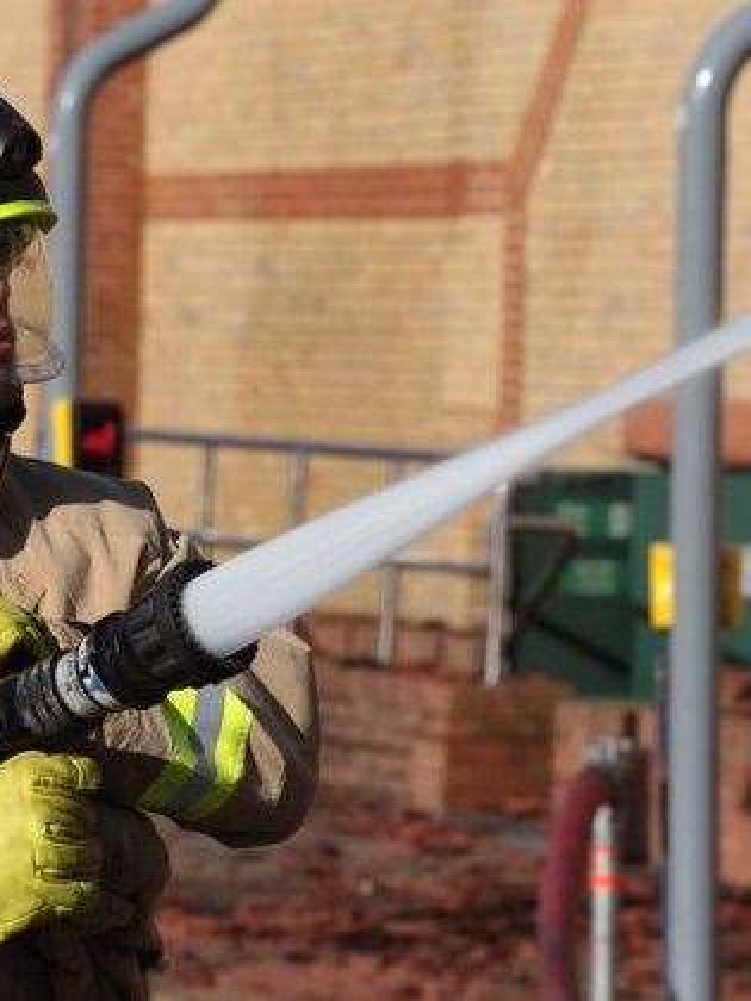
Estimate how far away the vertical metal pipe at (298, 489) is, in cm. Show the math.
Edges: (300, 452), (295, 526)
True span ≈ 31.6 cm
Span in the image = √((300 − 295)² + (526 − 452)²) = 74 px
Focal length ≈ 5380 px
Depth = focal length × true span / span in the image = 5380 × 31.6 / 74 = 2297.4 cm
